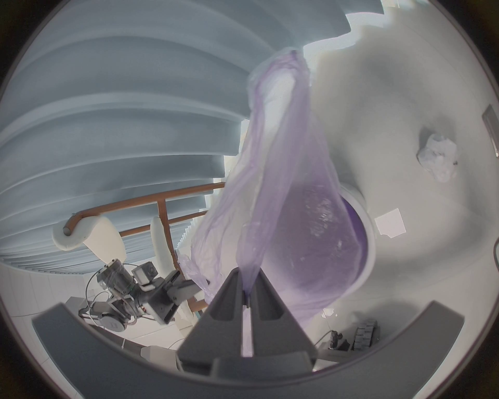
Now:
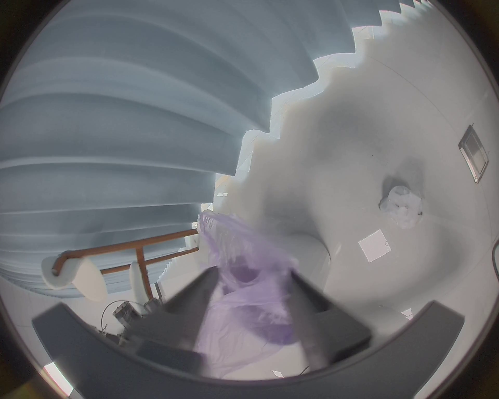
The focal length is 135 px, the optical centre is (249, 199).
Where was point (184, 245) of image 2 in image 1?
[204, 205]
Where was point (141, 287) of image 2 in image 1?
[164, 241]
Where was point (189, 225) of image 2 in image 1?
[212, 180]
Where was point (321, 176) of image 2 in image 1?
[359, 122]
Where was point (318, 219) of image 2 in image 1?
[355, 167]
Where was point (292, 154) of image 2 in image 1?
[328, 100]
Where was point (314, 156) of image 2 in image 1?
[351, 102]
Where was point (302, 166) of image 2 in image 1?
[339, 112]
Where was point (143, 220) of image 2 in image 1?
[166, 174]
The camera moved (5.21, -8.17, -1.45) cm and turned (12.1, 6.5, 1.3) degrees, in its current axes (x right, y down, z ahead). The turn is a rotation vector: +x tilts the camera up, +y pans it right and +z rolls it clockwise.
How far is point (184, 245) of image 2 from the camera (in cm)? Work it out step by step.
In image 1: (204, 205)
Lens distortion: too large to triangulate
Depth ≈ 92.7 cm
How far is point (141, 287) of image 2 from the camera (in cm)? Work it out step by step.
In image 1: (164, 241)
Lens distortion: too large to triangulate
Depth ≈ 30.4 cm
